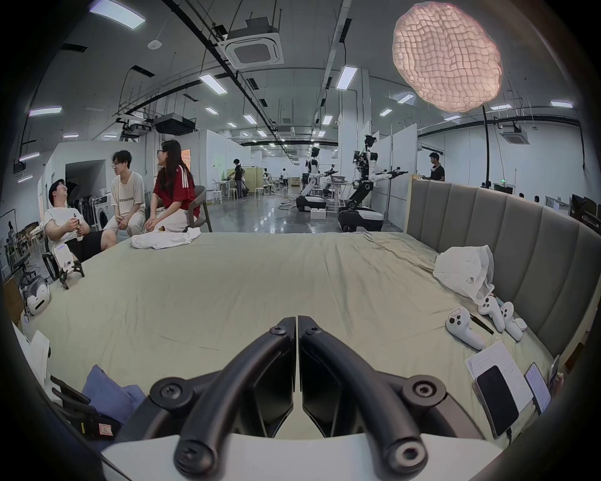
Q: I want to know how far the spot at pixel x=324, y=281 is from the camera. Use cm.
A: 53.2
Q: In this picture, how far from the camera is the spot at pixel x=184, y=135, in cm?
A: 526.6
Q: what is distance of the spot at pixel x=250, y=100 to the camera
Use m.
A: 4.464
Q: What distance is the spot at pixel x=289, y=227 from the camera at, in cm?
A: 296.3
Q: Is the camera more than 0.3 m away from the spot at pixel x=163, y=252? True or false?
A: true
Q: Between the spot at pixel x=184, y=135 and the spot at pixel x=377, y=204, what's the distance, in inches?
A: 289.0
